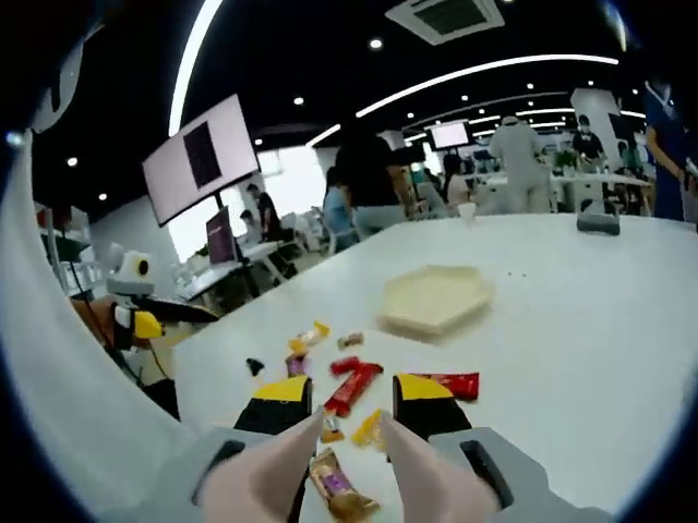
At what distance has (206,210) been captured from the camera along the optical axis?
12.009ft

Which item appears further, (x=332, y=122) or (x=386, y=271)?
(x=332, y=122)

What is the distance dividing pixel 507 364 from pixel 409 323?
0.519 feet

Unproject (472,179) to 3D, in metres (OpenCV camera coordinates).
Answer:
(1.357, -1.036, 2.234)

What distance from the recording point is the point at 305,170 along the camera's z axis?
17.130ft

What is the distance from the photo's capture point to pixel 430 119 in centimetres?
468.0

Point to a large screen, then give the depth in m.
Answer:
(207, 158), 0.682 m

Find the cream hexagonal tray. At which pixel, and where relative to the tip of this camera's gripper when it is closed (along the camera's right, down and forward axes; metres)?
[434, 300], offset (0.136, 0.000, 0.273)

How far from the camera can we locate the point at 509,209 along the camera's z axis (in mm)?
2028

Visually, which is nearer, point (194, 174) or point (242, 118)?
point (242, 118)

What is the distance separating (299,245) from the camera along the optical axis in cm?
268.2

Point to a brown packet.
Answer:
(335, 488)

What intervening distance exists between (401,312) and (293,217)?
2673mm

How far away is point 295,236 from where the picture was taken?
8.704 feet

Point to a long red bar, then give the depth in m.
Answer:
(351, 387), 0.254 m

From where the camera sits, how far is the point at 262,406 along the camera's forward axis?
0.071m

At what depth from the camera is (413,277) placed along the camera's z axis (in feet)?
1.569

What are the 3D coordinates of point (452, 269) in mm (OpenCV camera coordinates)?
(203, -1, 446)

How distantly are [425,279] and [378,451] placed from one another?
14.33 inches

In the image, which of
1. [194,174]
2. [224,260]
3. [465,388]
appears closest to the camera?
[465,388]

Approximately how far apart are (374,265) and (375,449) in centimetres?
55.9
